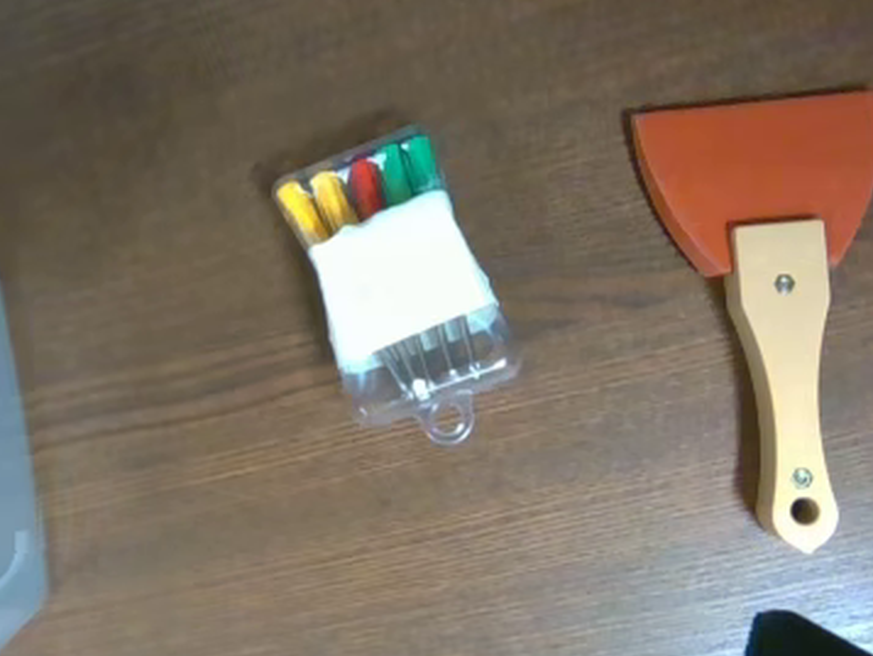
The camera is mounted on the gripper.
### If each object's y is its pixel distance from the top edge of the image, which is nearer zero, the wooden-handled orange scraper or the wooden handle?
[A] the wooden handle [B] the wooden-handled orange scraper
[B] the wooden-handled orange scraper

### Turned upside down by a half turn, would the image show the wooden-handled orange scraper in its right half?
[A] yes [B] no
[B] no

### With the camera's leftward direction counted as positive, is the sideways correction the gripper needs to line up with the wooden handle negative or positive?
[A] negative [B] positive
[A] negative

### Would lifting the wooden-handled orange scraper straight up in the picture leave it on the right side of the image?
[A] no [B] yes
[B] yes

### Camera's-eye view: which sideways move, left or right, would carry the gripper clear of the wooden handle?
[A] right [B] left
[B] left

